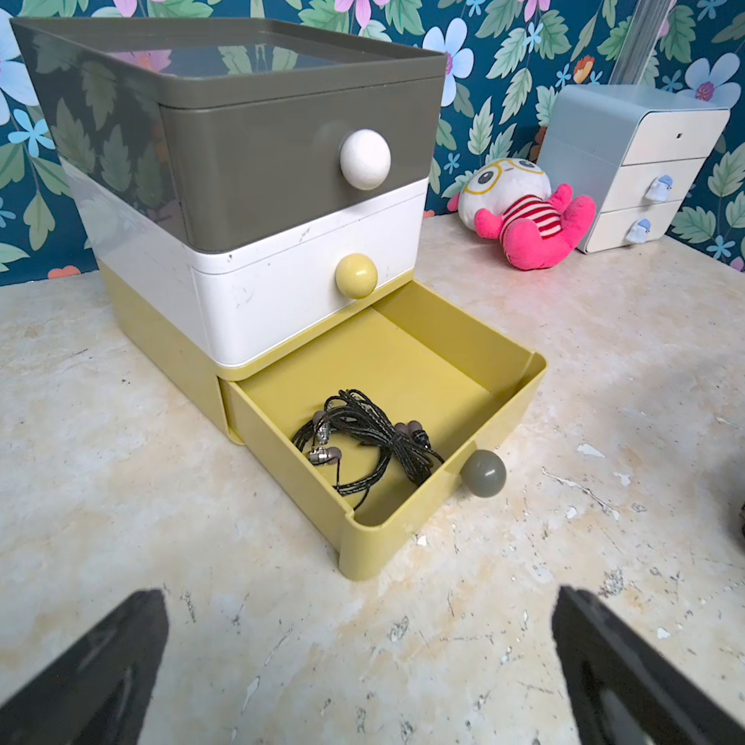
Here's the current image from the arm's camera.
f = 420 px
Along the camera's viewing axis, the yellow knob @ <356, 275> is 27 cm out.
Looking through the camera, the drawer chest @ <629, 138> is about 48 cm away.
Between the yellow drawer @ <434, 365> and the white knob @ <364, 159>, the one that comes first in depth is the white knob.
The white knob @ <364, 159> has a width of 3 cm.
